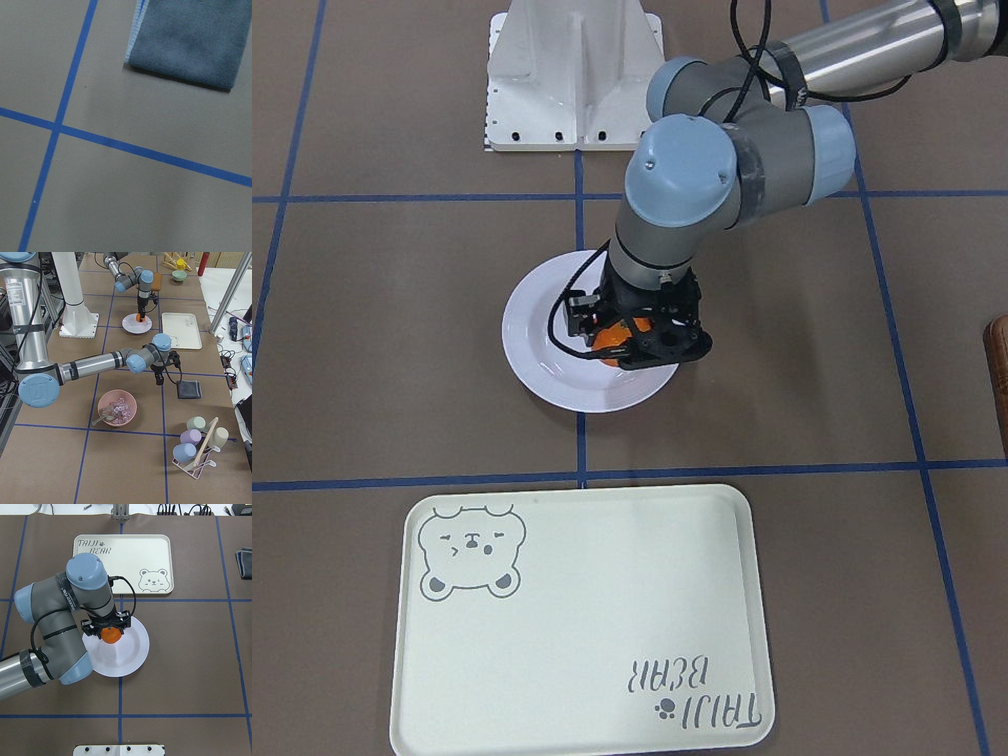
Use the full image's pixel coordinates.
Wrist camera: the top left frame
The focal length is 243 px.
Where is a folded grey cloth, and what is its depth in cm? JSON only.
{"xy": [191, 37], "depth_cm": 27.0}
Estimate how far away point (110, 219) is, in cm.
27.7
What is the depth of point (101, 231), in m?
0.278
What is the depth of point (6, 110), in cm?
30.3
